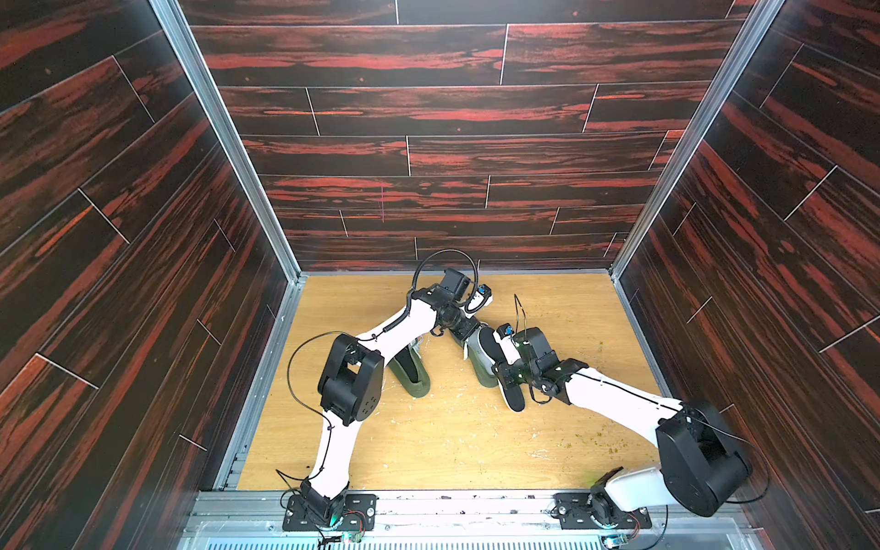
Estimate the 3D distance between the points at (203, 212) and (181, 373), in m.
0.373
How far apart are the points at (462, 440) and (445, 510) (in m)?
0.159
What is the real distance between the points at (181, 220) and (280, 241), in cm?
39.6
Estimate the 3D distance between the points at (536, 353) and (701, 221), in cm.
58.4
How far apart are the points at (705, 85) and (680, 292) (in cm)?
50.1
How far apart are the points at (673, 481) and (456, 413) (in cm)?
52.5
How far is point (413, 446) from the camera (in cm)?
84.9
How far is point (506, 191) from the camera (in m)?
0.976
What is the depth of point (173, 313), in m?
0.704
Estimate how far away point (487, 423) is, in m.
0.881
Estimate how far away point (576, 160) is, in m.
0.921
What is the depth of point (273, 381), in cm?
96.5
